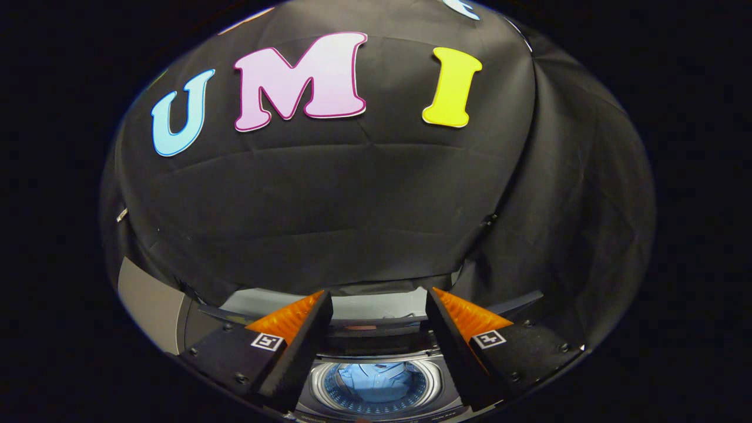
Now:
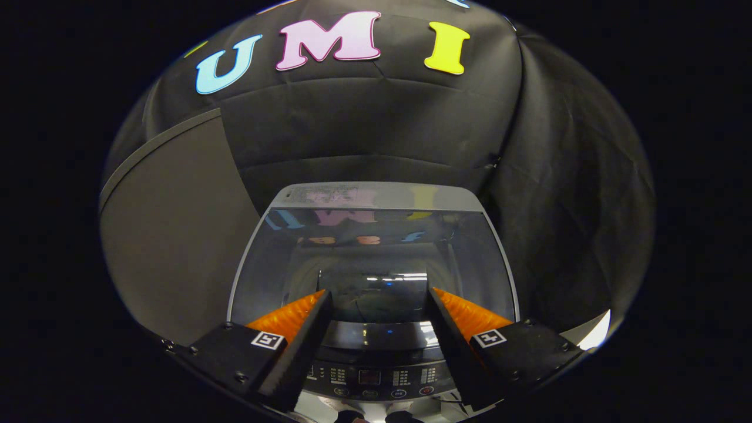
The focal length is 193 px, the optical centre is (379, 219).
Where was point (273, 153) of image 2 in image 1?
[252, 229]
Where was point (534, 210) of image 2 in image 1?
[526, 272]
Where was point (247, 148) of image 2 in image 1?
[223, 223]
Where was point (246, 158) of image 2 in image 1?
[225, 231]
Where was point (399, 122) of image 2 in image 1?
[389, 196]
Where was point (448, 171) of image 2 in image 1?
[440, 236]
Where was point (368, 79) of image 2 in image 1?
[350, 145]
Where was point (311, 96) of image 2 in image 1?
[282, 168]
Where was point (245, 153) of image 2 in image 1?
[223, 227]
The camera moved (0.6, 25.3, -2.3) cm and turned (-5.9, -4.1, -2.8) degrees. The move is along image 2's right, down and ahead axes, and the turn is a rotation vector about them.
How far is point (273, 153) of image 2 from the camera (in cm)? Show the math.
Match in image 1: (252, 229)
Lens distortion: too large to triangulate
Depth ≈ 62.7 cm
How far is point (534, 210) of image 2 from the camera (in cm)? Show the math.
Match in image 1: (526, 272)
Lens distortion: too large to triangulate
Depth ≈ 58.0 cm
